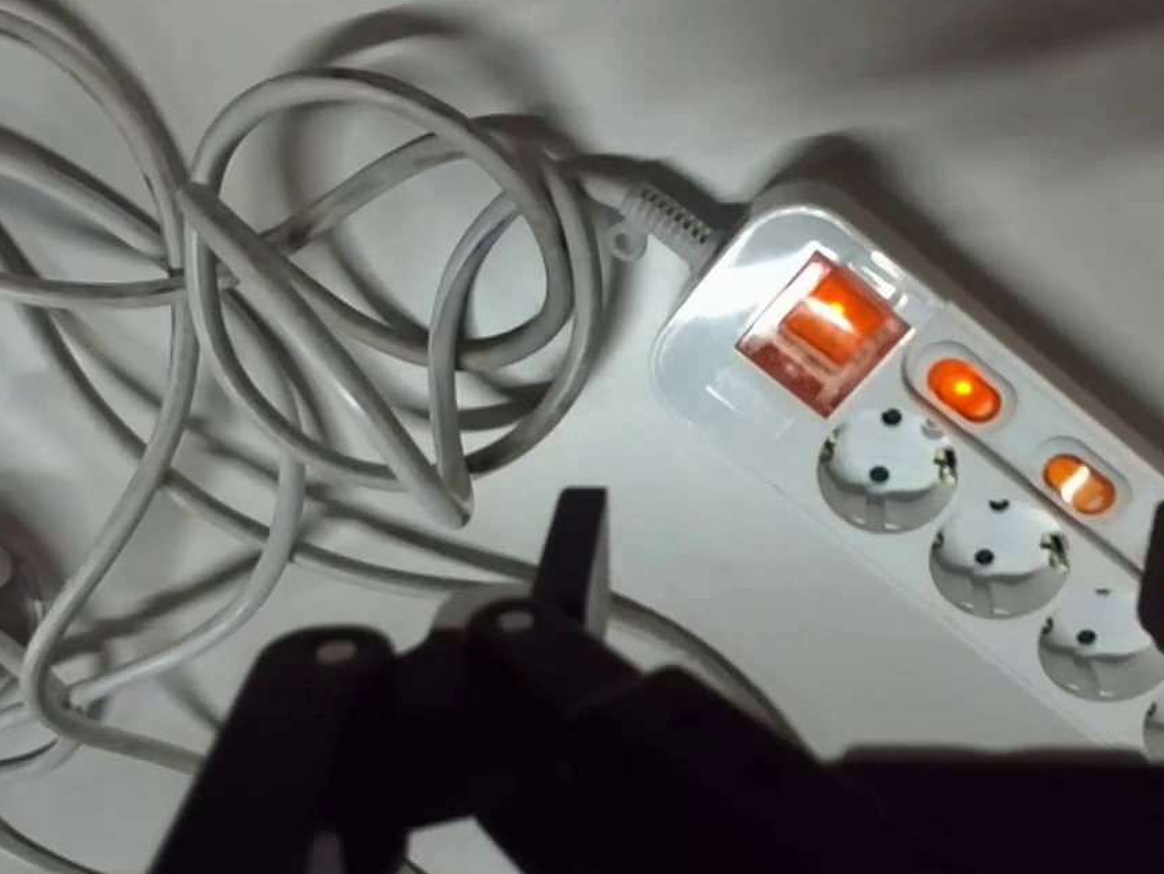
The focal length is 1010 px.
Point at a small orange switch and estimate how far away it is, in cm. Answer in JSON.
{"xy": [959, 386], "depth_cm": 26.8}
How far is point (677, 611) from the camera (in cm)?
35.4
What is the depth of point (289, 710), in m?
0.10
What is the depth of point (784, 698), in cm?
36.3
